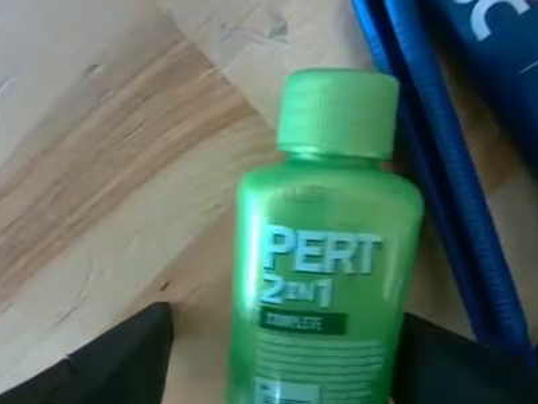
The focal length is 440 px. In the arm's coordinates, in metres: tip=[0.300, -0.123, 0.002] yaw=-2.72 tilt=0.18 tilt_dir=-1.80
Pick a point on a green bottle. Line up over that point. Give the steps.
Green bottle: at (326, 296)
Where the gripper would land: (275, 322)
Error right in the image: about 0.004 m
Error up in the image: about 0.016 m
Image right, in the arm's axes = (cos(yaw), sin(yaw)) = (cos(-2.72), sin(-2.72)) = (-0.912, -0.409)
Image up, in the arm's axes = (-sin(yaw), cos(yaw)) = (0.409, -0.912)
Move = error right * image right + error up * image up = 0.004 * (-0.912, -0.409) + 0.016 * (0.409, -0.912) = (0.003, -0.016) m
New position = tip + move = (0.300, -0.123) + (0.003, -0.016) = (0.303, -0.139) m
Length of the move = sqrt(0.003^2 + (-0.016)^2) = 0.016 m
Lined up before moving (within 0.02 m)? 0.016 < 0.02, so yes
